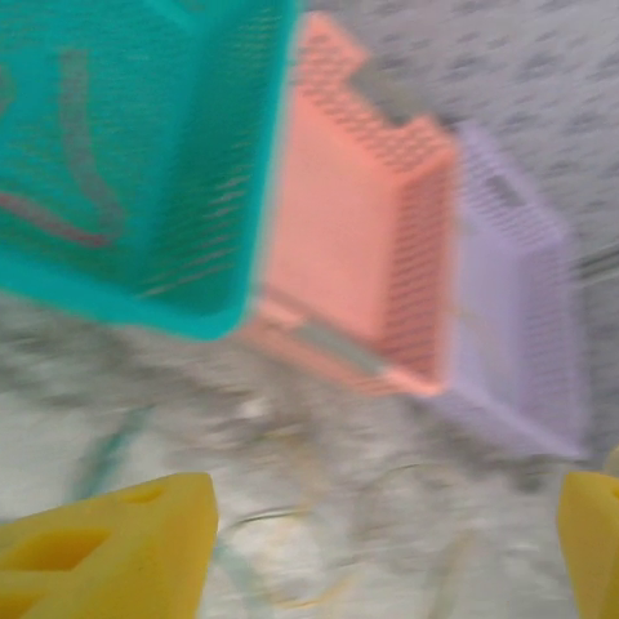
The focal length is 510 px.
**How far are you from the teal basket near (121, 119)? Measure from the fingertips. I need it in m. Tell me briefly.**
Approximately 0.373 m.

